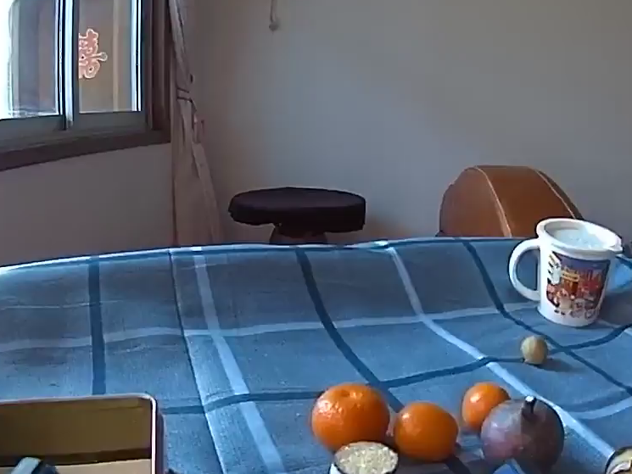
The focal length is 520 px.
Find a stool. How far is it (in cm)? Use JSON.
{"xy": [300, 214], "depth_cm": 214.9}
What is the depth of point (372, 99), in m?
2.392
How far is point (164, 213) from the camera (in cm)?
246.0
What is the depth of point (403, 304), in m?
0.515
